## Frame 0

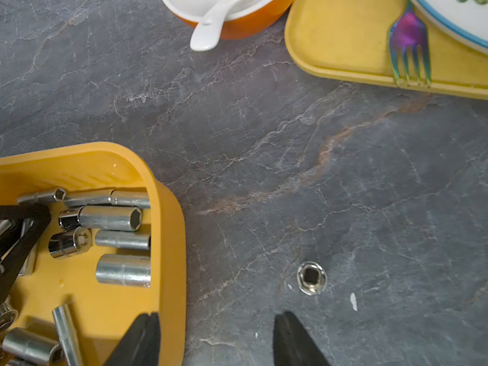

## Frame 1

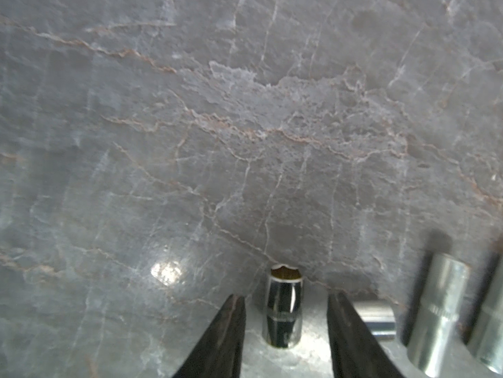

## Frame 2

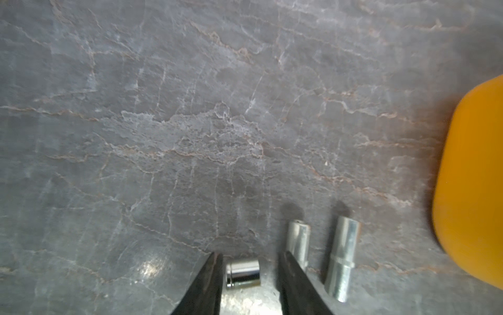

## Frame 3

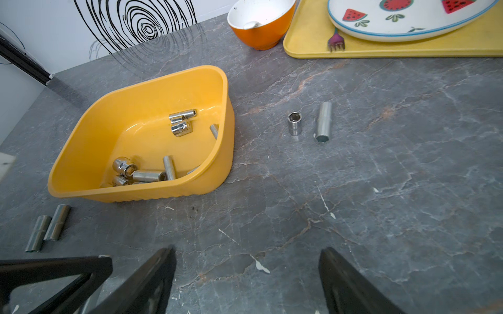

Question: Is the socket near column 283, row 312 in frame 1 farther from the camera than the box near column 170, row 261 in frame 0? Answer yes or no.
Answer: no

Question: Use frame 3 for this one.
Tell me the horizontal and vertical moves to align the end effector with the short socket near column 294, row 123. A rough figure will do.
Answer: 0.06 metres right, 0.03 metres up

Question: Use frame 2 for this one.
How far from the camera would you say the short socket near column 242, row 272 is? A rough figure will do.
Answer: 0.11 metres

